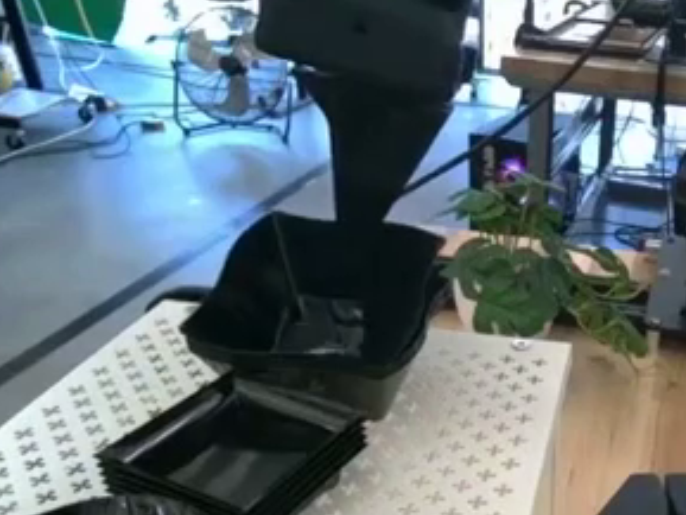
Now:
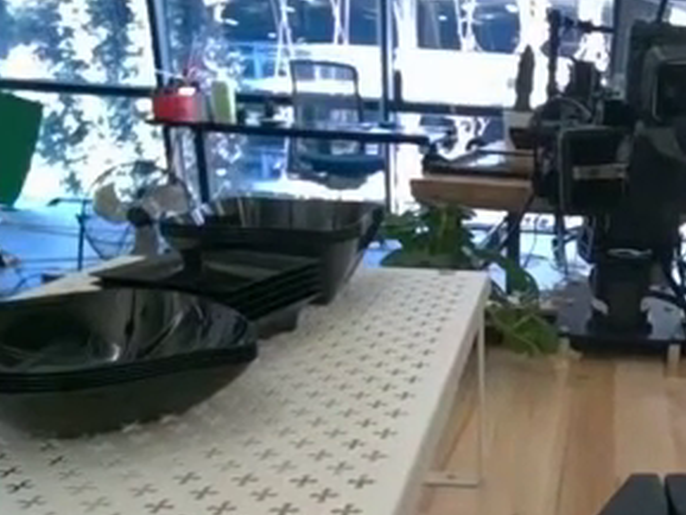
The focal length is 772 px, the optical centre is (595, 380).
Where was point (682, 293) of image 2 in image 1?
out of view
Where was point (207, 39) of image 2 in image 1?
out of view
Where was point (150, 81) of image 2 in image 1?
out of view
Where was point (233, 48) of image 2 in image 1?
out of view
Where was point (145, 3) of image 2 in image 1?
out of view
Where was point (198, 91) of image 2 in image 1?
out of view
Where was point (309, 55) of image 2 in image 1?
out of view
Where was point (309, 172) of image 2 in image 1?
hidden
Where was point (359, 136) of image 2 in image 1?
out of view
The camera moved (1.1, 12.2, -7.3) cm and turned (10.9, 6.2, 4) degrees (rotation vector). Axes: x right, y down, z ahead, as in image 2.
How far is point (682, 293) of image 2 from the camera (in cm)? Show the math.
Match in image 1: out of view, so can't triangulate
Depth: about 78.6 cm
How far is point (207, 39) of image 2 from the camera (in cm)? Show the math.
Match in image 1: out of view, so can't triangulate
Depth: about 410.1 cm
